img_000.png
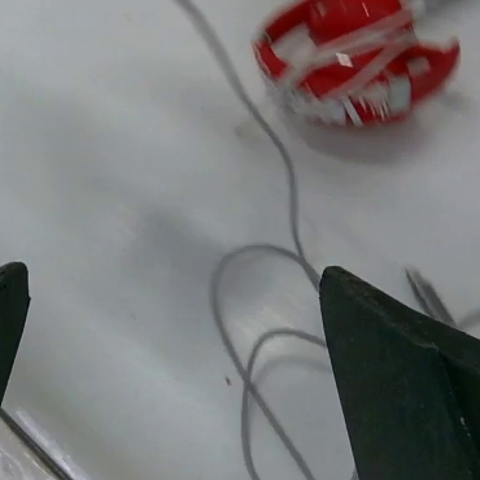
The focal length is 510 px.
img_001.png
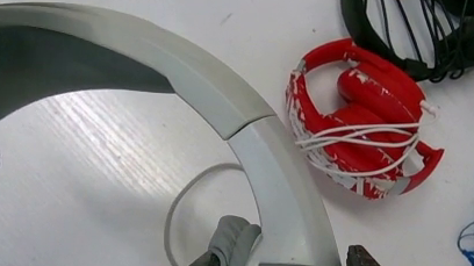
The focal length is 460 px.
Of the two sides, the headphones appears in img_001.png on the right.
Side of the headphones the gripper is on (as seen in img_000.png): left
